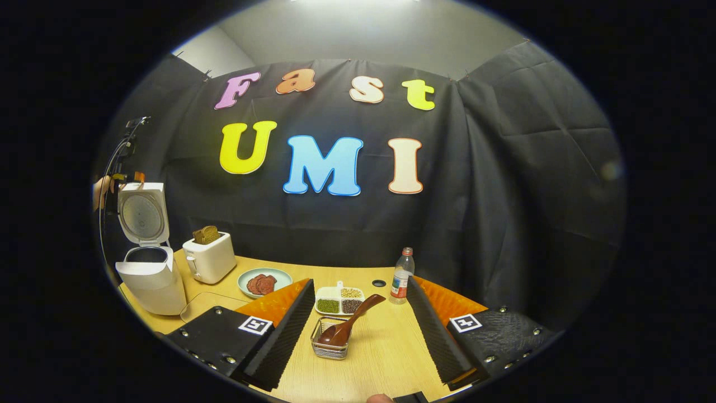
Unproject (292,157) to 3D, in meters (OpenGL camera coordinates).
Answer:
(-0.317, 0.254, -0.778)

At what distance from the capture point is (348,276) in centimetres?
66.9

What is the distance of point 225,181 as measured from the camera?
0.738 meters

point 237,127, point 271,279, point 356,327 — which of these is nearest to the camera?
point 356,327

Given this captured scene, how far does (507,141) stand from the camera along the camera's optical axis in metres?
0.525

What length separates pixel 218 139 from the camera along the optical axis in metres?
0.697

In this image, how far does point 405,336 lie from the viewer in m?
0.321

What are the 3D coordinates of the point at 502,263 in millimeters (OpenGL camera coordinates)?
(547, -256, -498)

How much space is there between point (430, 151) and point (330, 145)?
1.630 ft

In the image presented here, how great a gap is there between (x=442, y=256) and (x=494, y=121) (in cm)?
78.2

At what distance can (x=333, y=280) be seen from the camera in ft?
2.061

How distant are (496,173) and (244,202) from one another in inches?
46.26

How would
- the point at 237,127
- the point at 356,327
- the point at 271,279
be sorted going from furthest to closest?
the point at 237,127, the point at 271,279, the point at 356,327

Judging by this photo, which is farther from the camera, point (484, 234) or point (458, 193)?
point (458, 193)

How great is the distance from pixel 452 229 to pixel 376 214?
14.37 inches

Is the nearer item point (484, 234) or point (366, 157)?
point (484, 234)

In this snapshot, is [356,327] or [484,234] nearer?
[356,327]

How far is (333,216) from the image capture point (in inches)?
31.73

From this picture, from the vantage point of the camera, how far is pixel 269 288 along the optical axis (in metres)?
0.479

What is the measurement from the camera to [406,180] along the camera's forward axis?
0.813 metres

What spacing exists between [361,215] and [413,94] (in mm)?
836

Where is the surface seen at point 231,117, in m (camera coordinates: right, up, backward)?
(-0.723, 0.552, -0.696)

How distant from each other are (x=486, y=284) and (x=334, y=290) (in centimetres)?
59.0
